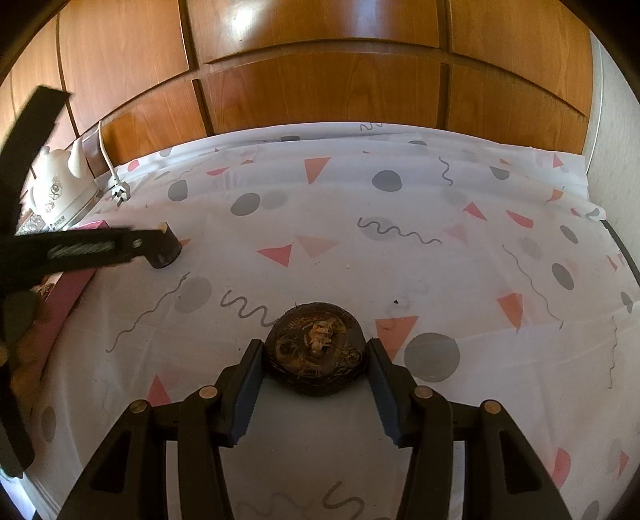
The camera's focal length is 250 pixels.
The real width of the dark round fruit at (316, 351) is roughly 45 mm.
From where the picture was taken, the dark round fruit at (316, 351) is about 98 mm away.
